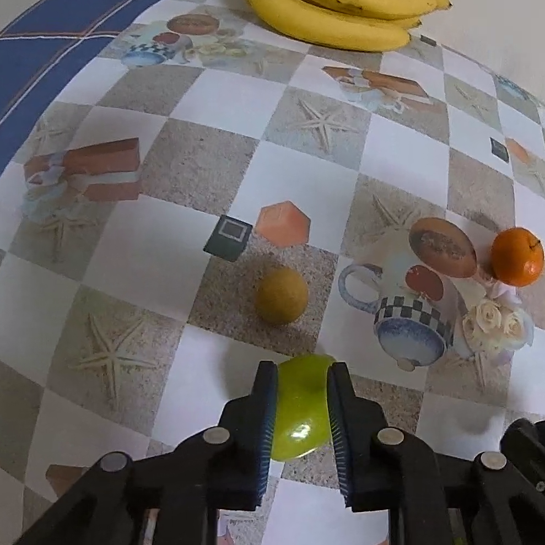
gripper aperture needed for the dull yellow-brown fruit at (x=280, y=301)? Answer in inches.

1.0 inches

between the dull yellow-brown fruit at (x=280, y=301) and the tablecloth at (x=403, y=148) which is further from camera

the tablecloth

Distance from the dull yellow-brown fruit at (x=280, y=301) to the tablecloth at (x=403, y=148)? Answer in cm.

15.2 centimeters

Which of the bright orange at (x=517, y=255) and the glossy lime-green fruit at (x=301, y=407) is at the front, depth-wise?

the glossy lime-green fruit

